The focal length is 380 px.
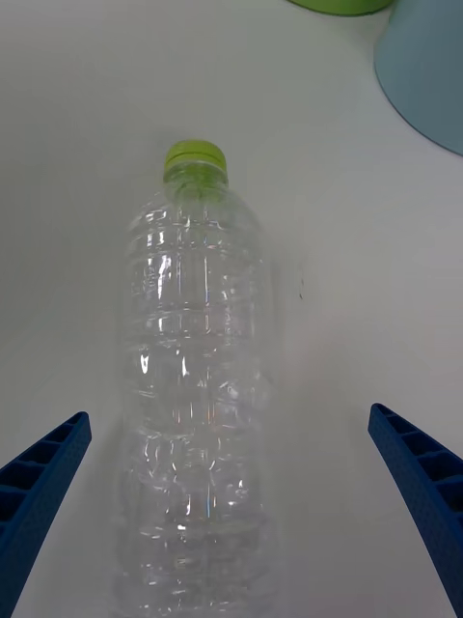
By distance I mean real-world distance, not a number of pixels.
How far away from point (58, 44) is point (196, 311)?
0.728ft

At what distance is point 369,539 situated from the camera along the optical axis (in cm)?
17.4

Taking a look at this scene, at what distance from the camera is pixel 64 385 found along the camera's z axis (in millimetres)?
175

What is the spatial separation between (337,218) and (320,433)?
4.94 inches

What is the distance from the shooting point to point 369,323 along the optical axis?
210mm

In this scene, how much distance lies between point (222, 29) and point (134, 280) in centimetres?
22.8

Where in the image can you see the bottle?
(198,386)

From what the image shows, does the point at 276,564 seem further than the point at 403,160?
No

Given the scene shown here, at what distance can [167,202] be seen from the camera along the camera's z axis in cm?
15.0

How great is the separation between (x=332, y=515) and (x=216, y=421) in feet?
0.281

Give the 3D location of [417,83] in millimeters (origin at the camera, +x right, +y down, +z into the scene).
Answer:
(125, -150, 246)

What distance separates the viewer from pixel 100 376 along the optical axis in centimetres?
17.9

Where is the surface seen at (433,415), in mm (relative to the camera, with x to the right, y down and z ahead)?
(109, 55, 198)

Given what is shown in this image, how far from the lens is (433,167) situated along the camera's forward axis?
0.841 ft

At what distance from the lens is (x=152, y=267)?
0.142m

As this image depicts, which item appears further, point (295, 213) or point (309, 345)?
point (295, 213)

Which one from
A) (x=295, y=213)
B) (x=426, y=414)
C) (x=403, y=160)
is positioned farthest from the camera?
(x=403, y=160)

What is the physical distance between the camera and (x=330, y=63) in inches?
10.79
